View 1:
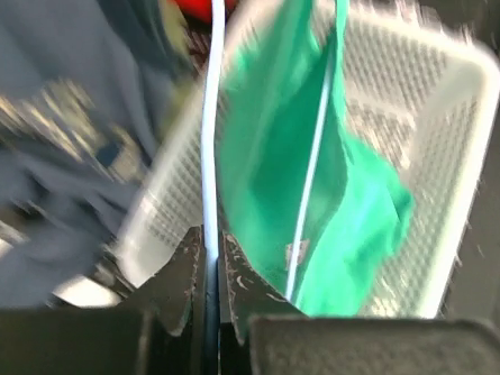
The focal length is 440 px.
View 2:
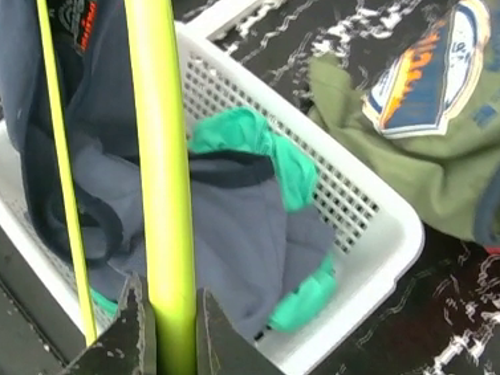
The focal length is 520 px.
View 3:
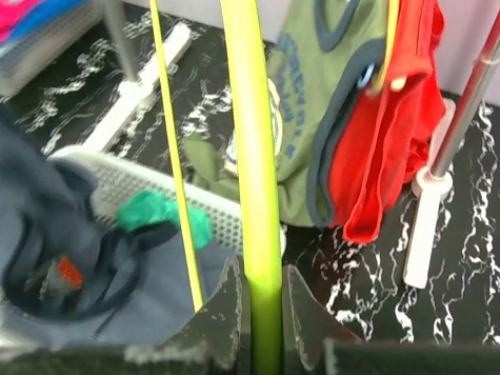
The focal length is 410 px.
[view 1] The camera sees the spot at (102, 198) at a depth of 41.4 centimetres.
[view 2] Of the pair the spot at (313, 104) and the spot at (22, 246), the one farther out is the spot at (313, 104).
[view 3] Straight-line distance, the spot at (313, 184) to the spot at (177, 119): 36.5 centimetres.
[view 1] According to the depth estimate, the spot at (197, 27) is 58.4 centimetres from the camera.
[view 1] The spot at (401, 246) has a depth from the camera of 44.3 centimetres.
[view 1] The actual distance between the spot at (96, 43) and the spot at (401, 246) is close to 33.6 centimetres.
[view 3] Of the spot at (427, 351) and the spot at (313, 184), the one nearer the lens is the spot at (427, 351).
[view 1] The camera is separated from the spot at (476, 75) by 44.6 centimetres.
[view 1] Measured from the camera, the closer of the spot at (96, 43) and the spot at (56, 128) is the spot at (96, 43).
